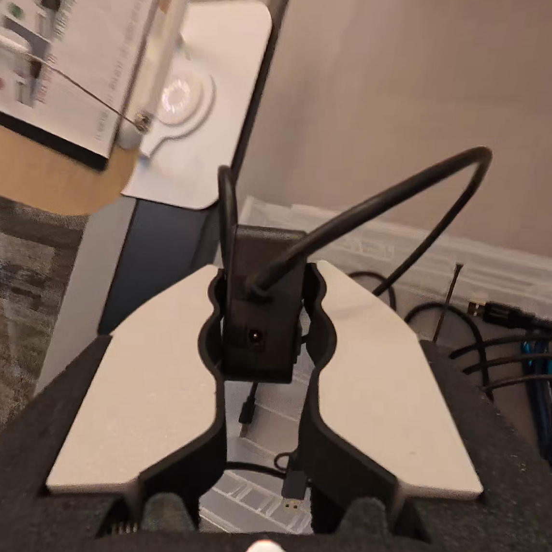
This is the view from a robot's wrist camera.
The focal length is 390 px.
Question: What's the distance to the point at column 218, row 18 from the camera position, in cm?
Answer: 43.7 centimeters

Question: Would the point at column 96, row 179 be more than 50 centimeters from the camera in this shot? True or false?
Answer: False

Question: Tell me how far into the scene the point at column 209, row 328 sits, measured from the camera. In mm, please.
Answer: 96 millimeters

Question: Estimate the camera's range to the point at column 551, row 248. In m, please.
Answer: 0.297 meters

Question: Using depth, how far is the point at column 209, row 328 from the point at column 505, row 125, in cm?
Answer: 33.0 centimeters

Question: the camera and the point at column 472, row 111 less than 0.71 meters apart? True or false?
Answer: True

